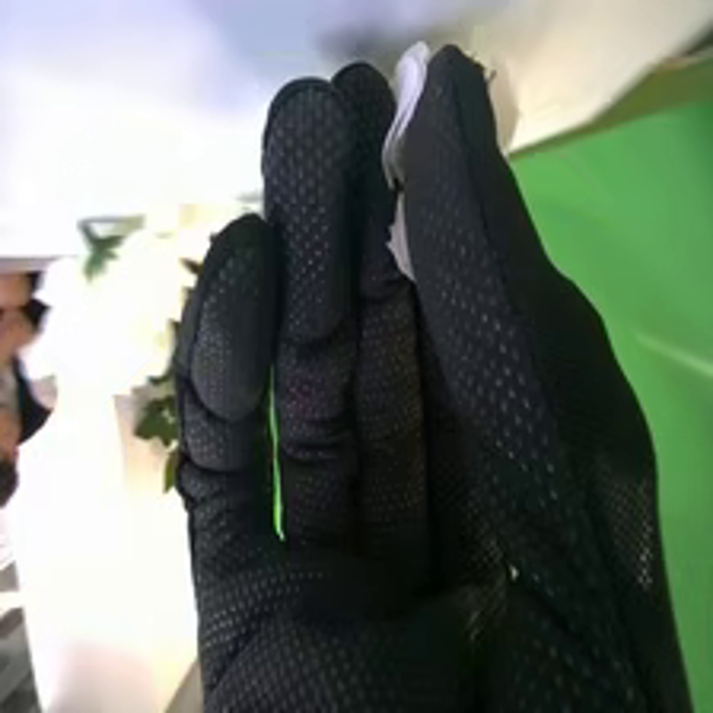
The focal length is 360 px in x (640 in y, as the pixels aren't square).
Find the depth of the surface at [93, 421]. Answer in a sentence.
Seen from the camera, the surface at [93, 421] lies at a depth of 248.3 cm.

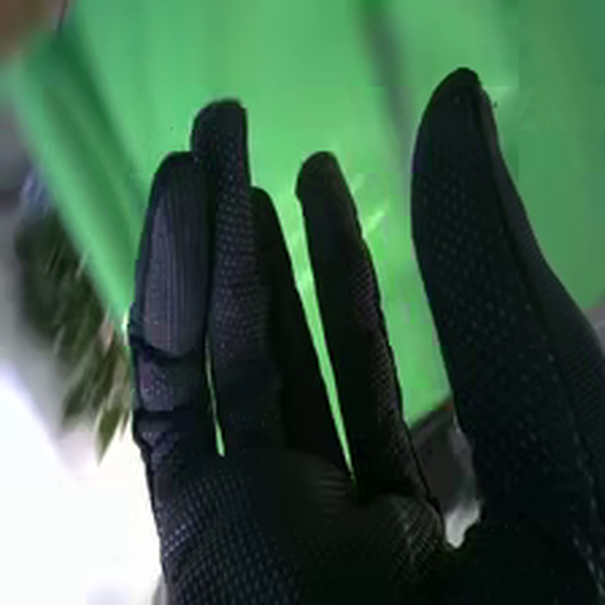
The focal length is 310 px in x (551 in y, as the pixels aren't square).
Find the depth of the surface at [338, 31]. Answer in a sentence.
Seen from the camera, the surface at [338, 31] lies at a depth of 101.7 cm.

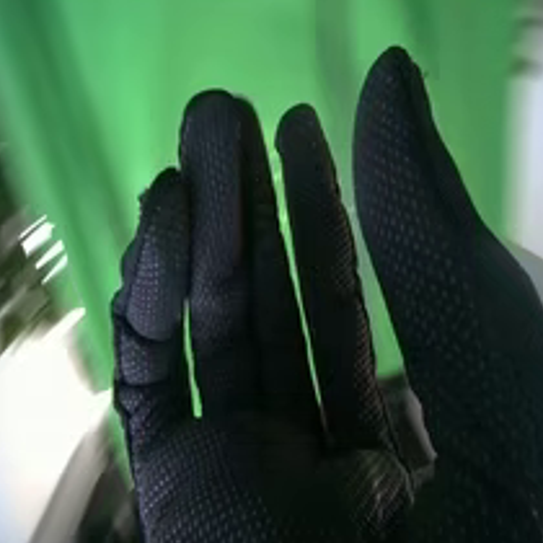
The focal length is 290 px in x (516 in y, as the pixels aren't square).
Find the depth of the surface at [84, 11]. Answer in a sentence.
Seen from the camera, the surface at [84, 11] lies at a depth of 107.5 cm.

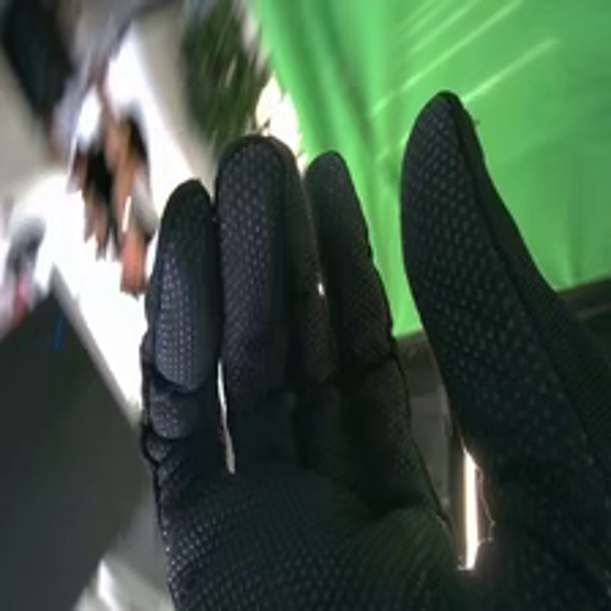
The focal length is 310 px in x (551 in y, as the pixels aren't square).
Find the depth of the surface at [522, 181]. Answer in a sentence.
Seen from the camera, the surface at [522, 181] lies at a depth of 110.5 cm.

